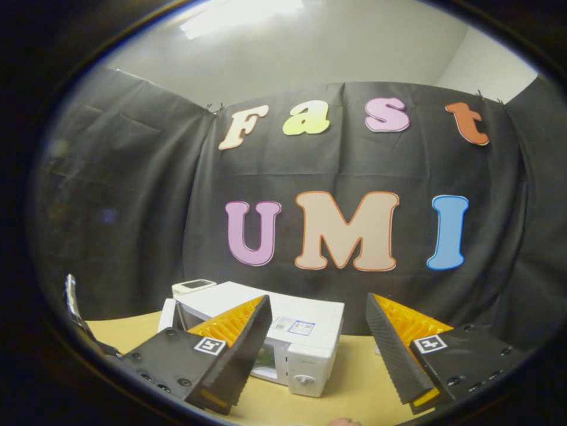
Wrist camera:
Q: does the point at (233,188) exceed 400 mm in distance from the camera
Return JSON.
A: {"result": true}
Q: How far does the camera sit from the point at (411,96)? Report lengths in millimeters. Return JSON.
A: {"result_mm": 539}
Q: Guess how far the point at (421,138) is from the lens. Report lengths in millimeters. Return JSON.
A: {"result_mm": 518}
